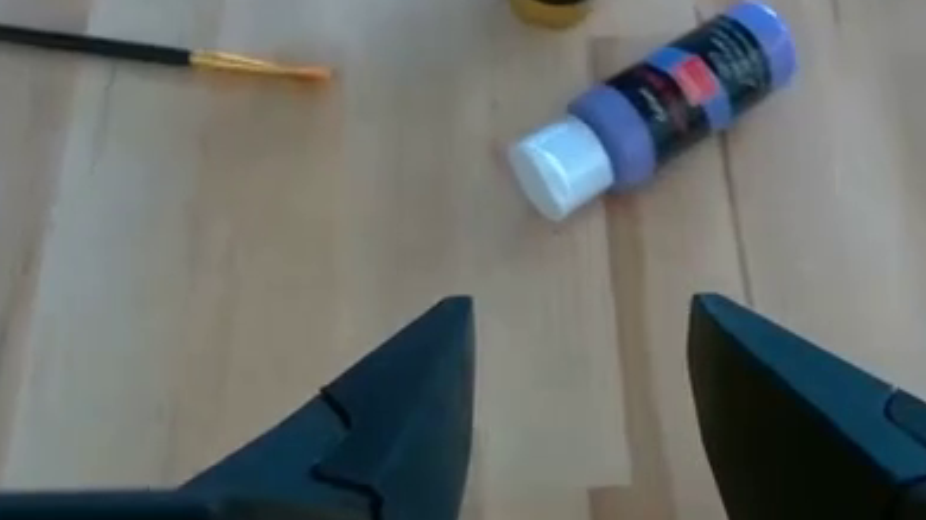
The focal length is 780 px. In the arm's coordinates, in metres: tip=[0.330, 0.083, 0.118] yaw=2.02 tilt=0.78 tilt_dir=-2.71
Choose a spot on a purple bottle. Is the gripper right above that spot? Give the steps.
Purple bottle: pixel (675, 100)
Where the gripper would land: (552, 446)
Offset right in the picture ≈ 0.038 m
Offset up in the picture ≈ 0.099 m
Picture right, in the arm's axes = (cos(yaw), sin(yaw)) = (cos(2.02), sin(2.02)) = (-0.434, 0.901)
Picture up, in the arm's axes = (-sin(yaw), cos(yaw)) = (-0.901, -0.434)
Move = offset right × picture right + offset up × picture up = 0.038 × (-0.434, 0.901) + 0.099 × (-0.901, -0.434) = (-0.106, -0.009) m
New position = tip + move = (0.330, 0.083) + (-0.106, -0.009) = (0.224, 0.074) m
Length of the move = √((-0.106)² + (-0.009)²) = 0.106 m
Lined up (within 0.02 m)? 0.106 ≥ 0.02, so no
